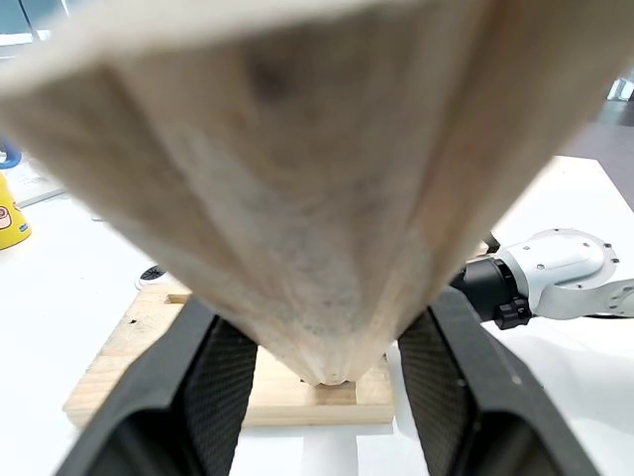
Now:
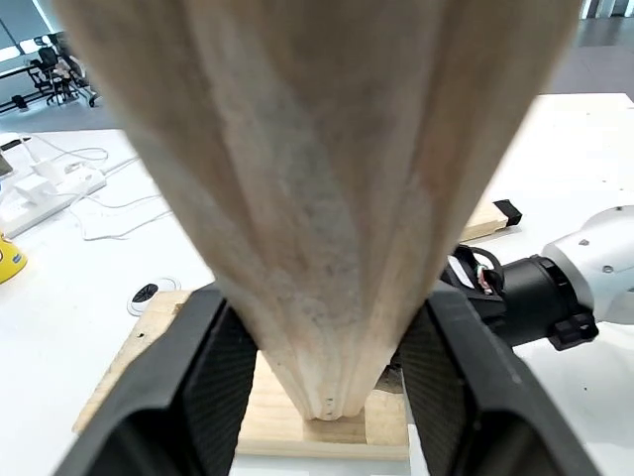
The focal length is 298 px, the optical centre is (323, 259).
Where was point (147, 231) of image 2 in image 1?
hidden
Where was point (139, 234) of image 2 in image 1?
hidden
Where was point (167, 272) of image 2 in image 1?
hidden
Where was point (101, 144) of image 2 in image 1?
hidden
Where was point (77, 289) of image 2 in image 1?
[82, 261]
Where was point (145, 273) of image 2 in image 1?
hidden
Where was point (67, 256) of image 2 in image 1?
[74, 232]
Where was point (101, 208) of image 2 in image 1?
hidden
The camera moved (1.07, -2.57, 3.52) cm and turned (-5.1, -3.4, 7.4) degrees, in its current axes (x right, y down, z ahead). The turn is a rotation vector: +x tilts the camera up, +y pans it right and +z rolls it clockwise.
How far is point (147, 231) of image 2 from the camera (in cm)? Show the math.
Match in image 1: hidden, so can't triangulate
Depth ≈ 37.3 cm
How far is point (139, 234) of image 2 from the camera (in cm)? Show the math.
Match in image 1: hidden, so can't triangulate
Depth ≈ 37.1 cm
